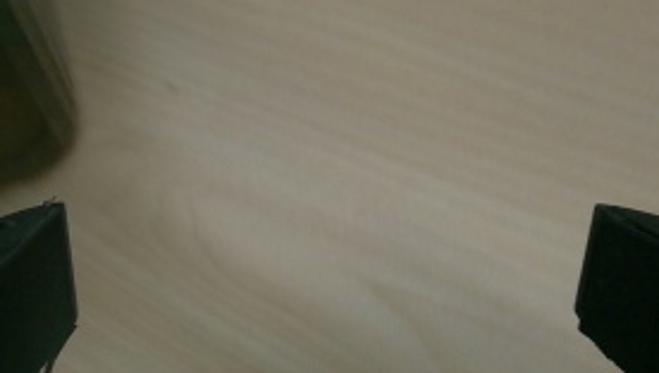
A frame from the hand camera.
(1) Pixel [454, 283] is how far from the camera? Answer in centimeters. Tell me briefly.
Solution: The distance between the lens and pixel [454, 283] is 18.9 centimeters.
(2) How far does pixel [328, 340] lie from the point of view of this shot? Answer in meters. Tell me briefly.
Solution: From where the picture was taken, pixel [328, 340] is about 0.175 meters away.
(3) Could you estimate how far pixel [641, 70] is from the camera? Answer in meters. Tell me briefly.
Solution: The range from the camera to pixel [641, 70] is 0.243 meters.
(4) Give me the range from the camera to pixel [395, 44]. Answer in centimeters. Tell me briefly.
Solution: The camera is separated from pixel [395, 44] by 24.5 centimeters.
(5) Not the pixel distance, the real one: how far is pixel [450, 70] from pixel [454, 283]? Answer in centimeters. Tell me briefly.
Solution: The 3D distance between pixel [450, 70] and pixel [454, 283] comes to 9.9 centimeters.
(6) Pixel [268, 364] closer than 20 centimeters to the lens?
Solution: Yes
